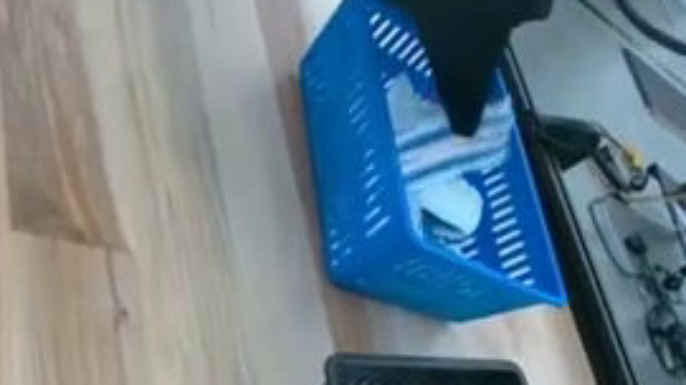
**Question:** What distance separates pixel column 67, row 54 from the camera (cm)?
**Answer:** The estimated depth of pixel column 67, row 54 from the camera is 31.4 centimeters.

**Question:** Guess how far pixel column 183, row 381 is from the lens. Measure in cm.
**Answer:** Pixel column 183, row 381 appears at a camera distance of 27.2 centimeters.

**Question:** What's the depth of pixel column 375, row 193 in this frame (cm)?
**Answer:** Pixel column 375, row 193 has a depth from the camera of 33.5 centimeters.

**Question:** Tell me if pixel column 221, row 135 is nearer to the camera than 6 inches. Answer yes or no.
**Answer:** no

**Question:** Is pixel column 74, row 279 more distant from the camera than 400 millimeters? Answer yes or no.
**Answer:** no

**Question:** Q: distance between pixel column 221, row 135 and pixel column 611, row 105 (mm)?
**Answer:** Taking depth into account, pixel column 221, row 135 and pixel column 611, row 105 are 3344 millimeters apart.

